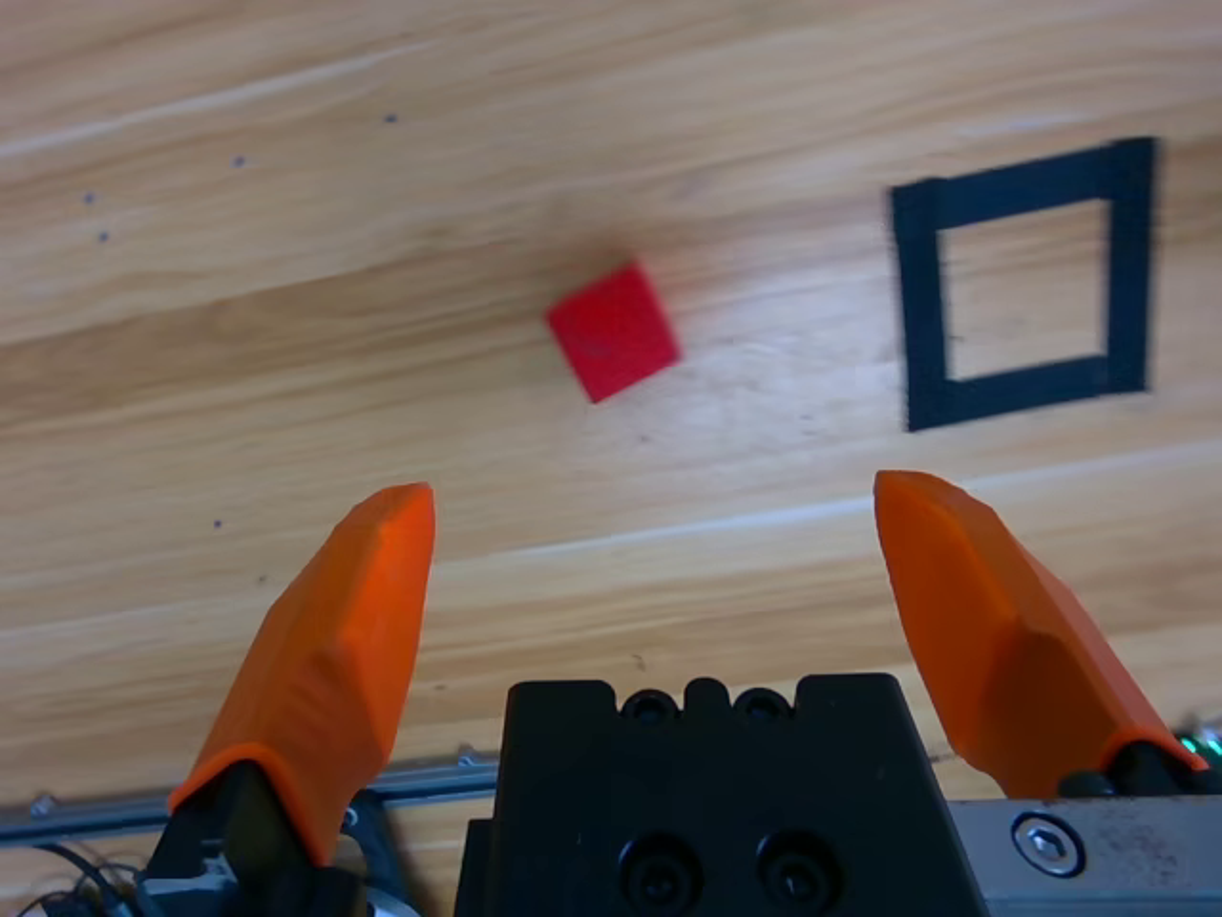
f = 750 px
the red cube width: 0.039 metres
